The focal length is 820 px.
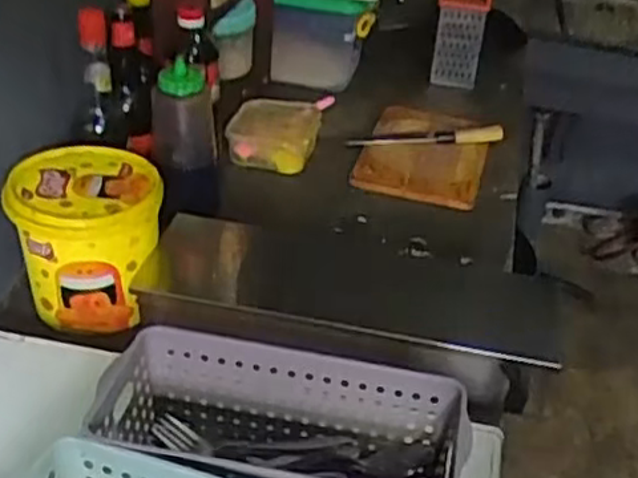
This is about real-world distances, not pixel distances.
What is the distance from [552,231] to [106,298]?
2137 millimetres

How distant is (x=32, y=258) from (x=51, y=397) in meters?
0.179

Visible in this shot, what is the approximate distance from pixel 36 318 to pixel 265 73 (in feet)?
2.472

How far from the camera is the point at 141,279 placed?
0.945 metres

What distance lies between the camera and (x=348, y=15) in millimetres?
1587

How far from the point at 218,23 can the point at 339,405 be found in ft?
2.824

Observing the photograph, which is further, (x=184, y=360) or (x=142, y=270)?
(x=142, y=270)

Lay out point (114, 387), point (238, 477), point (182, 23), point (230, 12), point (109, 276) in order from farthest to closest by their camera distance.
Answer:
point (230, 12)
point (182, 23)
point (109, 276)
point (114, 387)
point (238, 477)

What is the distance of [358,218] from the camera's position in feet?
3.945

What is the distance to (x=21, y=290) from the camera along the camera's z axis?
1.026 m

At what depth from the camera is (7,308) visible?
102.2cm

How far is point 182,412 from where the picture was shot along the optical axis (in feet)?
2.403

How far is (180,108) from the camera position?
1.111 metres

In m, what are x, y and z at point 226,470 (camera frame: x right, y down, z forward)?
(-0.065, 0.164, 0.581)

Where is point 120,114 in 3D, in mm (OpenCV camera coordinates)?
(-273, -171, 1142)

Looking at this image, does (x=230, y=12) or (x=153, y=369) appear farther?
(x=230, y=12)

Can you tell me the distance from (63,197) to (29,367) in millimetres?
191

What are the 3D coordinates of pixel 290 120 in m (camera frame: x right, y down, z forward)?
(-0.047, -0.199, 1.377)

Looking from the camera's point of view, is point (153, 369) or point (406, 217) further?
point (406, 217)

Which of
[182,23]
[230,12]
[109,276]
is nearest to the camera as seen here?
[109,276]

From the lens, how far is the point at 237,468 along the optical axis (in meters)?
0.582

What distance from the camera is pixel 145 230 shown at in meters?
0.956

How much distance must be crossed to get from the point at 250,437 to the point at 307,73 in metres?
1.074
